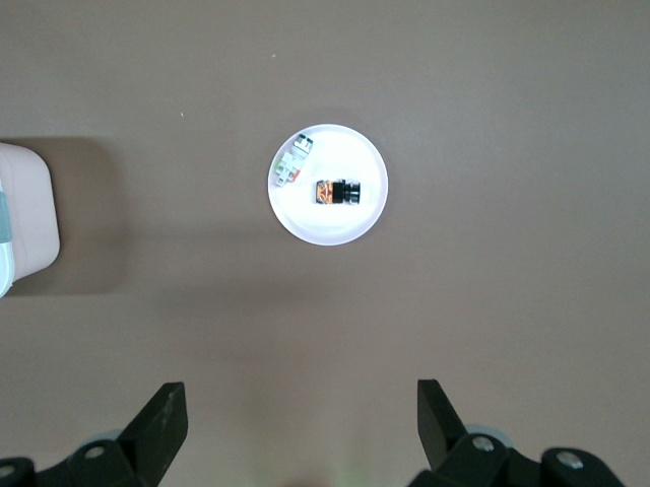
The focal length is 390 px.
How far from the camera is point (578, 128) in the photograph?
0.60 m

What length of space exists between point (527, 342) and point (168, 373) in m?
0.62

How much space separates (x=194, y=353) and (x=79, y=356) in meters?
0.20

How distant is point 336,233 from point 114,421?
52.4 cm

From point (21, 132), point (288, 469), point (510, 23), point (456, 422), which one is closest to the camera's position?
point (456, 422)

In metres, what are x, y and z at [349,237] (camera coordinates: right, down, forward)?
(0.035, -0.011, 0.621)

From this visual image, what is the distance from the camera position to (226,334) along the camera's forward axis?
0.67m

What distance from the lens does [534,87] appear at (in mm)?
588

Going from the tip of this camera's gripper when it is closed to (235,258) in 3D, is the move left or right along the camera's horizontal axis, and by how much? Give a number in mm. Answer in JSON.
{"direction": "left", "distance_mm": 140}

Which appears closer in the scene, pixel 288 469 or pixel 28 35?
pixel 28 35

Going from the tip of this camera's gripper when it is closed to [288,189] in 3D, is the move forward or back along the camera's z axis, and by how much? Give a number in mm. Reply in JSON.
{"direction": "forward", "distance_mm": 453}

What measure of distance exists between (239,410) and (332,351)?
0.20 metres

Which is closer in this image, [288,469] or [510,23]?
[510,23]

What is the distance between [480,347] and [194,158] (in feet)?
1.84

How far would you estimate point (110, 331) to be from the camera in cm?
66.9

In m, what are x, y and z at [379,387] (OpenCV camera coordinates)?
(0.089, 0.244, 0.674)

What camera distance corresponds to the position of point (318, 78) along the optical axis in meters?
0.59

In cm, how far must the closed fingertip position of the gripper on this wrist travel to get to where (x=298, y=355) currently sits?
52.2

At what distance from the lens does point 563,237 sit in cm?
62.4

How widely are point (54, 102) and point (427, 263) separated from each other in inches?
25.20

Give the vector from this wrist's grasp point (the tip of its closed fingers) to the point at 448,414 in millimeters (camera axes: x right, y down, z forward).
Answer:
(48, -8, -45)

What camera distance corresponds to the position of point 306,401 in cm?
68.2

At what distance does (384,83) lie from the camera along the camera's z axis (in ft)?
1.94

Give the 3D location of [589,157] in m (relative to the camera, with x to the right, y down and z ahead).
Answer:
(0.406, -0.135, 0.603)

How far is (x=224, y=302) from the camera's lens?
656mm

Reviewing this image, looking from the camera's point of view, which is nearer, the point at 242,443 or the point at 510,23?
the point at 510,23

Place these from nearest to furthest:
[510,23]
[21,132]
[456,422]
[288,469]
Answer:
[456,422] < [510,23] < [21,132] < [288,469]
